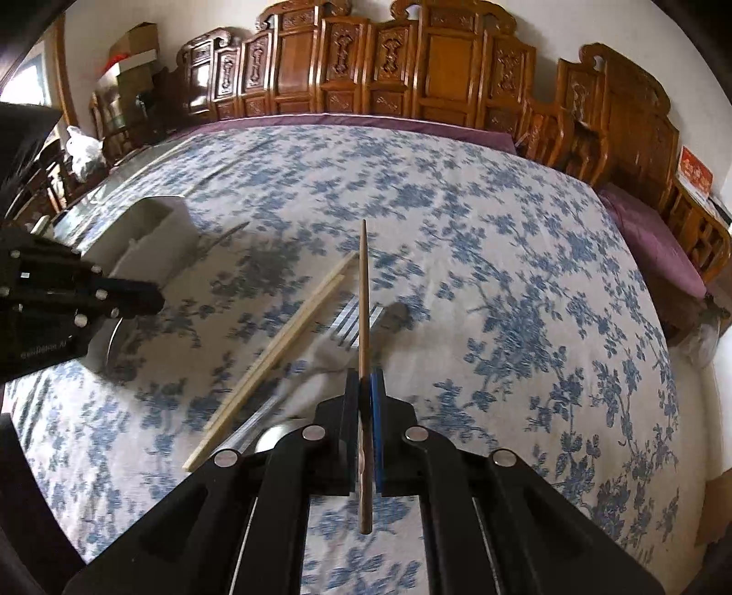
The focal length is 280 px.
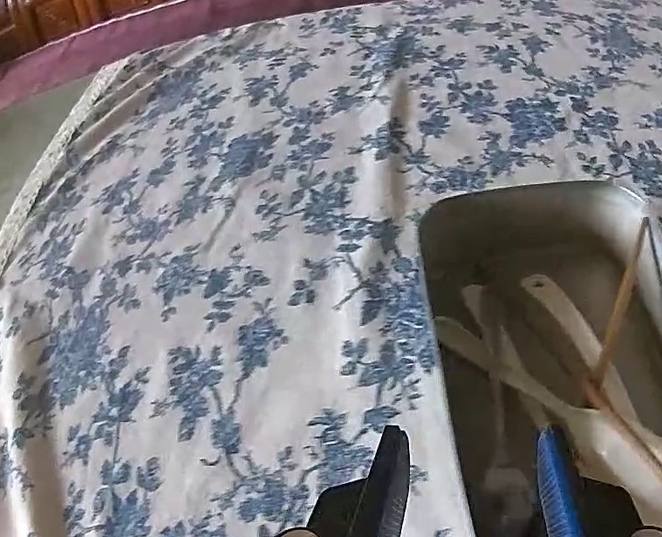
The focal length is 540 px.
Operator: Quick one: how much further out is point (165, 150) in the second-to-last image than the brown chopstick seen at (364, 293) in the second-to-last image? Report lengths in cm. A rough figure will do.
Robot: 41 centimetres
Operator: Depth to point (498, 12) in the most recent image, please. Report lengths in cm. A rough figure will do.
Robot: 52 centimetres
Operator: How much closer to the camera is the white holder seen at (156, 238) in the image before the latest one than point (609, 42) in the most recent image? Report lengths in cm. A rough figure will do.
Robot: 24 centimetres
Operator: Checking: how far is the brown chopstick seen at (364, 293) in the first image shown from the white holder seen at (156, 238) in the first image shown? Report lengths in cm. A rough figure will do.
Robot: 21 centimetres
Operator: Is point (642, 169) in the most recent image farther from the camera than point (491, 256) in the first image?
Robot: yes
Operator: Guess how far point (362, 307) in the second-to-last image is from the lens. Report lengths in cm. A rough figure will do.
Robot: 16 centimetres
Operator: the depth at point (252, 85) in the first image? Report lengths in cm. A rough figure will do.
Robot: 102 centimetres
